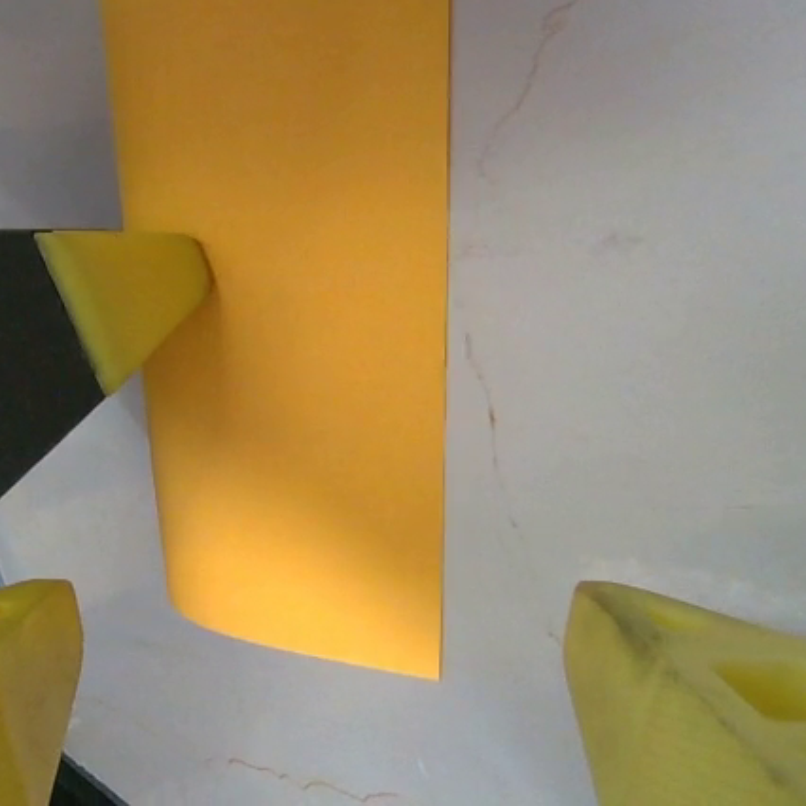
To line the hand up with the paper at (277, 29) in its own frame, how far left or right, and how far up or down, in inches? 0.5 in to the left; 2.4 in up
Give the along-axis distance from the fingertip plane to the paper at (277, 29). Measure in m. 0.125 m
